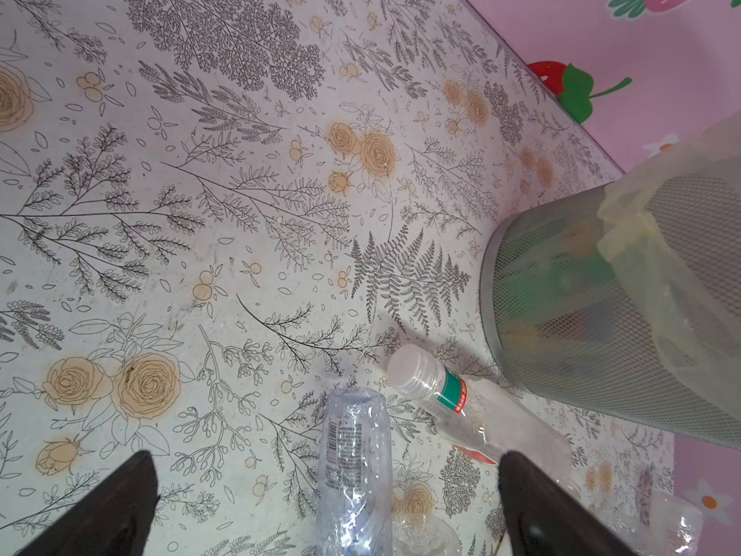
**Quick sanity check: is the white-capped bottle at pixel (482, 418) closer than 200 millimetres to the end effector tips? Write 1 for yes and 0 for no.**
0

